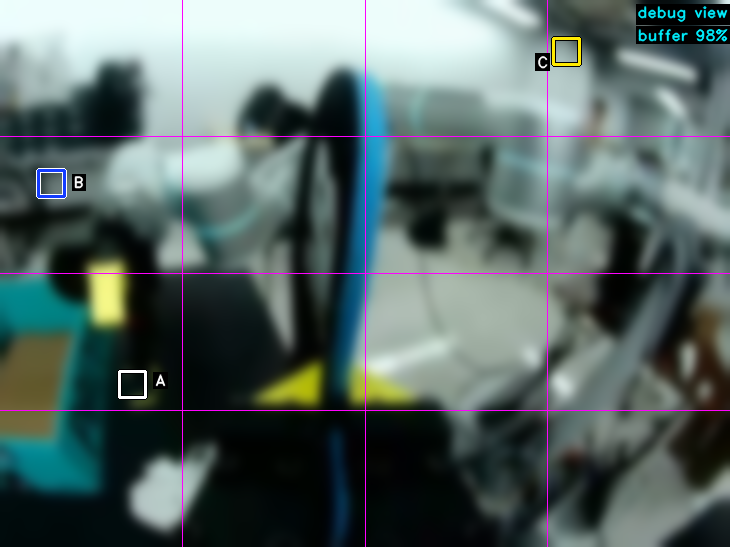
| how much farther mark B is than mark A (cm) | 163 |
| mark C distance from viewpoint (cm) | 357 |
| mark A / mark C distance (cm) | 542 |
